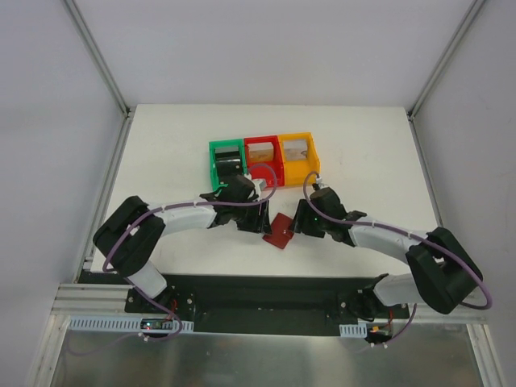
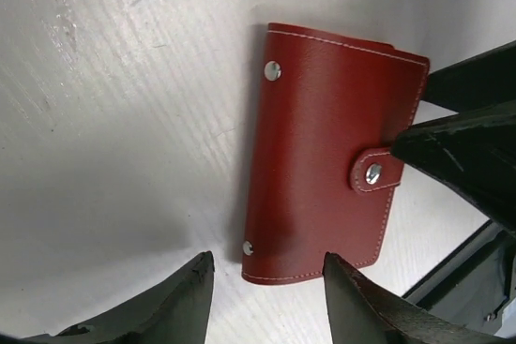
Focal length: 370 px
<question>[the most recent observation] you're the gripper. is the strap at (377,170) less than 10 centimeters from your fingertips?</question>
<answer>Yes.</answer>
